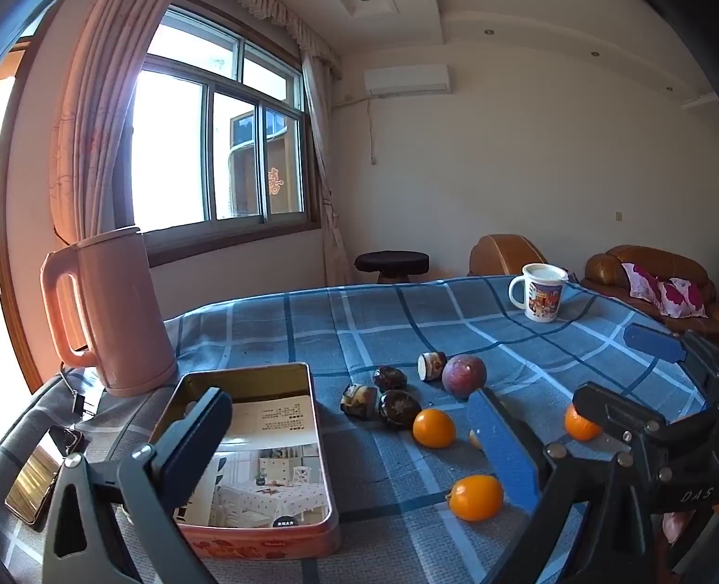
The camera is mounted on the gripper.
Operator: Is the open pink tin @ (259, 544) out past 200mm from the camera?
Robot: Nope.
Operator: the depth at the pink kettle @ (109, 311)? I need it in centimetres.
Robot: 26.7cm.
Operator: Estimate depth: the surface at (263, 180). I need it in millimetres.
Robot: 1774mm.
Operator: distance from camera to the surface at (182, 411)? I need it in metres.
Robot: 0.244m.
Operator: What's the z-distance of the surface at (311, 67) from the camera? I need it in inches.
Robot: 72.5in.
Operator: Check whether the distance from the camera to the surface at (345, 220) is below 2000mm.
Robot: Nope.
